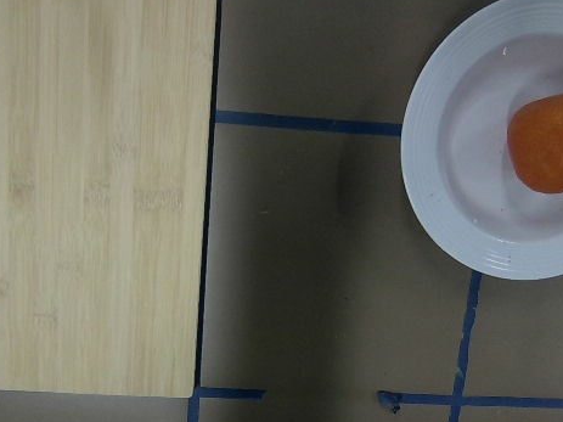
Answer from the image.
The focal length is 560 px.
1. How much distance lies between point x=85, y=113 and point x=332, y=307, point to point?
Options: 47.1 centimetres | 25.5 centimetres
25.5 centimetres
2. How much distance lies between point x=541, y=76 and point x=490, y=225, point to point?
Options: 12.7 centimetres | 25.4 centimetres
12.7 centimetres
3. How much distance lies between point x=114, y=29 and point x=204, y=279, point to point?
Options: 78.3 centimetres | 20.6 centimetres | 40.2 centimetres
20.6 centimetres
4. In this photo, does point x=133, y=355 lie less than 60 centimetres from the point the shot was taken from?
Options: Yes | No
Yes
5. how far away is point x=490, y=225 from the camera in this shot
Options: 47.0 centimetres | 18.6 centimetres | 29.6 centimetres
47.0 centimetres
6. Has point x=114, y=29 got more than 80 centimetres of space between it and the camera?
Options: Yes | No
No
